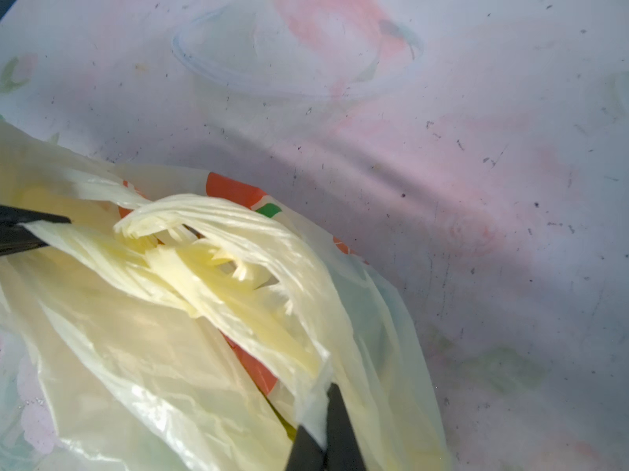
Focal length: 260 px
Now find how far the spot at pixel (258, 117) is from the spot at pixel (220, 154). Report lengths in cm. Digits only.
5.2
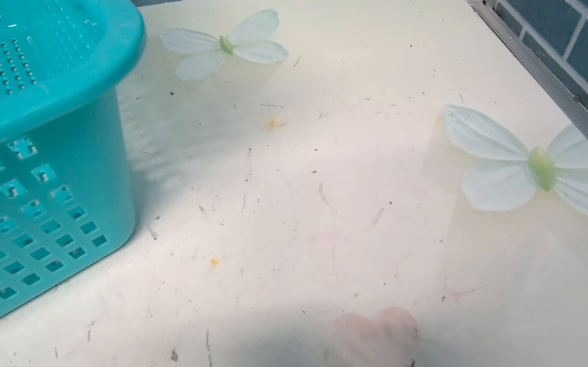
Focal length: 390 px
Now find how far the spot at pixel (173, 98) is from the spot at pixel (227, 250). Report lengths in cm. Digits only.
13.4
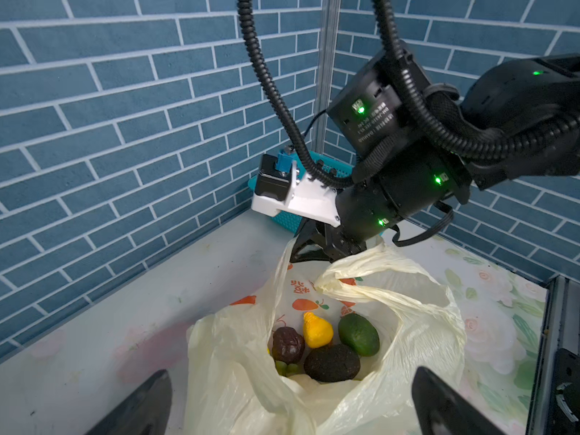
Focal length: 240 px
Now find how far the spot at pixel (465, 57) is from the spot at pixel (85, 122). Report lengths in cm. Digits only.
76.4
